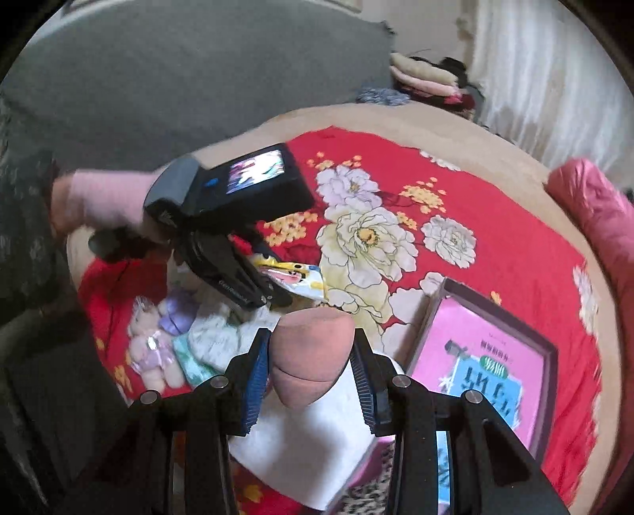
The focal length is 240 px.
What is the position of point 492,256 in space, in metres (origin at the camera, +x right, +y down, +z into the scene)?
(0.319, -0.027, 0.349)

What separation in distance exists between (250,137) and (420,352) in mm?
685

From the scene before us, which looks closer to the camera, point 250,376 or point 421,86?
point 250,376

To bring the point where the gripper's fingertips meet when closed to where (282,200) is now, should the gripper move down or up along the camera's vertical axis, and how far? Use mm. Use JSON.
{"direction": "up", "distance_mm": 83}

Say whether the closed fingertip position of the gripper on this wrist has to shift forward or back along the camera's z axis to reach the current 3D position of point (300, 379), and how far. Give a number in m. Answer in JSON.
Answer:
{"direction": "back", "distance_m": 0.028}

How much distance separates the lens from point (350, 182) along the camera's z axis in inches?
18.15

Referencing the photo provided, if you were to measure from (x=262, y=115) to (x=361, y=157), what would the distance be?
0.454 meters

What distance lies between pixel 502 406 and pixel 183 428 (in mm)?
310

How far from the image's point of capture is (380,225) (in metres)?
0.381

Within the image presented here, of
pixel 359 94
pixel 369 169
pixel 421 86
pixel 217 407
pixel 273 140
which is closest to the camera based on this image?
pixel 217 407

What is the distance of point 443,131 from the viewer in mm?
814

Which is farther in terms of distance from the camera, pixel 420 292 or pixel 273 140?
pixel 273 140

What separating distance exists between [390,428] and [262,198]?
0.143 meters

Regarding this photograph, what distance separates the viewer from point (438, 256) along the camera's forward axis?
342 millimetres

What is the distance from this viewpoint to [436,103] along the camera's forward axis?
1.268m

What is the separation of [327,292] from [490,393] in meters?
0.236

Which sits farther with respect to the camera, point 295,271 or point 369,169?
point 369,169

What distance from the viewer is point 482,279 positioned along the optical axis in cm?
31.8

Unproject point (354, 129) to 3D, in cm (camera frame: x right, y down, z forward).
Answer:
(13.0, -44.4, 66.9)

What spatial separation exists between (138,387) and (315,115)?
92.5 cm

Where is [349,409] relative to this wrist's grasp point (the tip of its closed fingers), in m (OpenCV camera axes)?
(0.023, 0.055, 0.014)

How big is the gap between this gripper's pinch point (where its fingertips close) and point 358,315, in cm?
14.6

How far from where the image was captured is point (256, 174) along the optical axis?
0.531 ft

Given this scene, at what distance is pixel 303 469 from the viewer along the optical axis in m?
0.114

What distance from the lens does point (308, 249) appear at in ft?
1.091

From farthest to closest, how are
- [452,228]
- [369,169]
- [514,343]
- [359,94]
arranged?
[359,94], [369,169], [452,228], [514,343]

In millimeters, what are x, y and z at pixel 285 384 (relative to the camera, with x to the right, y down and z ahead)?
(-12, 51, 101)
